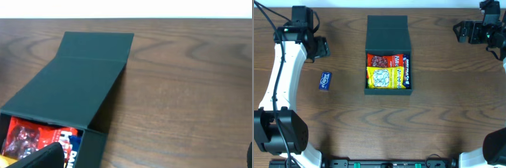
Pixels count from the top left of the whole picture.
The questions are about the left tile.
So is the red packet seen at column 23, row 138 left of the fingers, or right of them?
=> left
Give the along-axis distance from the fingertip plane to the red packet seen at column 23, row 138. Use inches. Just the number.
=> 8.4
